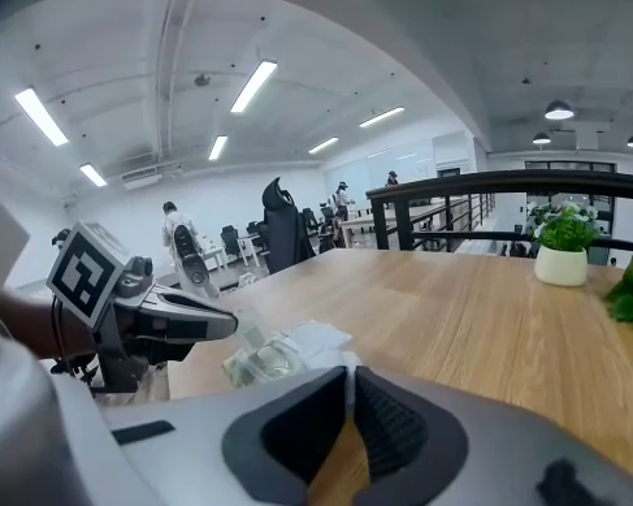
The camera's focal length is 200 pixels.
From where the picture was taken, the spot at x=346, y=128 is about 5.334 m away.
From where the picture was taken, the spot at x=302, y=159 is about 6.303 m away.
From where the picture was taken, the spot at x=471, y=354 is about 0.193 m away.
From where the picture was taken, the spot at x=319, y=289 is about 0.558 m away.
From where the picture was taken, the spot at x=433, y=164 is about 4.276 m away.
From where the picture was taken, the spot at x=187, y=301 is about 0.217 m away.
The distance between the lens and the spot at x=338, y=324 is 0.359 m.
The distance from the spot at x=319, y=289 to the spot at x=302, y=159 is 6.595 m.
